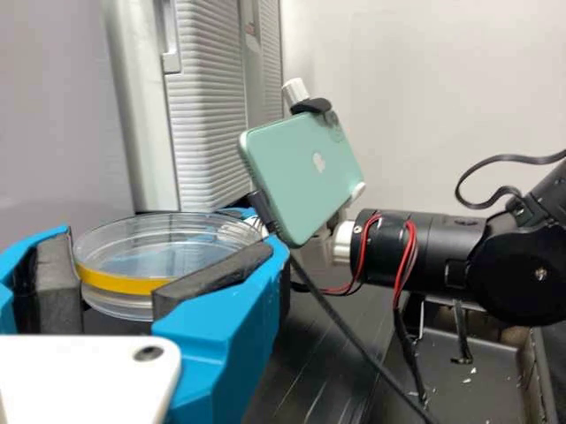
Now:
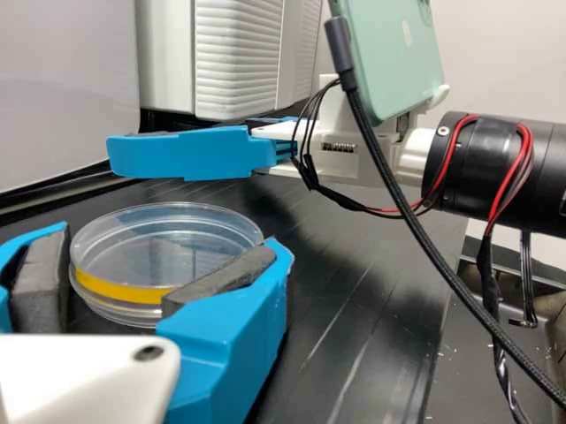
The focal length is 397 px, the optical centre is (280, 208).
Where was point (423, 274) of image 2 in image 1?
[369, 330]
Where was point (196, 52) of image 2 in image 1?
[177, 164]
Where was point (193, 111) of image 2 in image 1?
[179, 209]
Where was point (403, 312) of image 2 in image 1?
[350, 365]
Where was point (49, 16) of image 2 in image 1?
[59, 162]
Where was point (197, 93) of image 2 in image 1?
[181, 196]
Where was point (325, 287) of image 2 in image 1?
[291, 353]
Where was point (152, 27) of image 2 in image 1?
[140, 150]
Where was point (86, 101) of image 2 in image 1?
[91, 219]
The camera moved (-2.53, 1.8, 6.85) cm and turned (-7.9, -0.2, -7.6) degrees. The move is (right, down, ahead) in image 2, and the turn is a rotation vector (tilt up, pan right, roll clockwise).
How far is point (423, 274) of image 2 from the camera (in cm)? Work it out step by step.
Same point in image 1: (369, 330)
Lens distortion: small
Corrected for the turn = (369, 330) rotated by (7.9, 0.2, 7.6) degrees = (355, 283)
Shift in x = 355 - 423 = -68 px
Pixels from centre = 355 - 280 = 75 px
Depth = (focal length × move right - pixels from centre × move ahead) / shift = (397 × (-2.53) - 75 × 6.85) / (-68) = (-1004.41 - 513.75) / (-68) = -1518.16 / (-68) = 22.3 cm
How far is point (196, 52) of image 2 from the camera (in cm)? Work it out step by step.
Same point in image 1: (177, 164)
Lens distortion: small
Corrected for the turn = (177, 164) rotated by (7.9, 0.2, 7.6) degrees = (186, 94)
Shift in y = 94 - 52 = 42 px
Pixels from centre = 94 - 208 = -114 px
Depth = (focal length × move down - pixels from centre × move ahead) / shift = (397 × 1.8 - (-114) × 6.85) / 42 = (714.6 - (-780.9)) / 42 = 1495.5 / 42 = 35.6 cm
